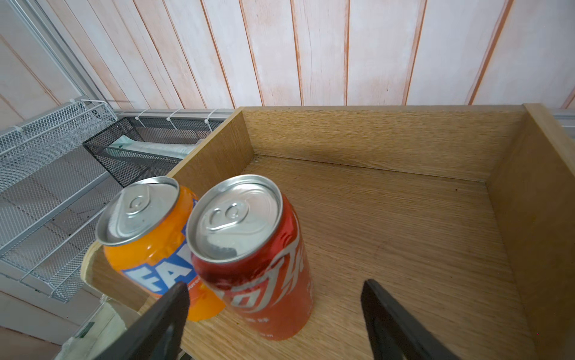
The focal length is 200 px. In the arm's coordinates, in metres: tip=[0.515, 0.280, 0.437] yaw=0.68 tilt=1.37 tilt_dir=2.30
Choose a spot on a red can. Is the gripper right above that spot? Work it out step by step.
Red can: pixel (249, 243)
Going straight down, the gripper lands at: (276, 301)
Offset right in the picture: about -0.006 m
Offset up in the picture: about 0.014 m
Picture right, in the arm's axes = (cos(yaw), sin(yaw)) = (cos(0.68), sin(0.68)) = (0.778, 0.629)
Picture up, in the arm's axes = (-sin(yaw), cos(yaw)) = (-0.629, 0.778)
Move = offset right * picture right + offset up * picture up = -0.006 * (0.778, 0.629) + 0.014 * (-0.629, 0.778) = (-0.013, 0.007) m
Goal = tip + move = (0.515, 0.280) + (-0.013, 0.007) = (0.502, 0.287) m
Length of the move = sqrt((-0.013)^2 + 0.007^2) = 0.015 m
Lined up (within 0.02 m)? 0.015 < 0.02, so yes
